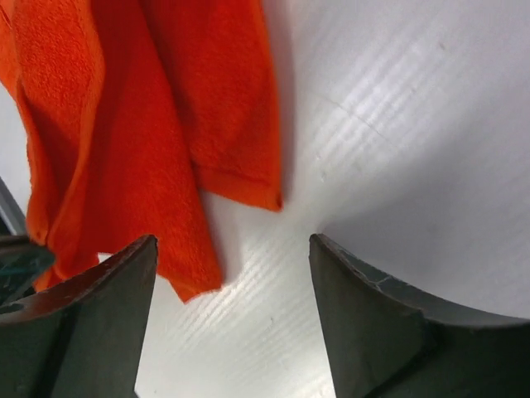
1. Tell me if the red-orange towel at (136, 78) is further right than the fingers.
No
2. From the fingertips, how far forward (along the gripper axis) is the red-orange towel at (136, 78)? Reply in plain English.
That'd be 2.6 inches.
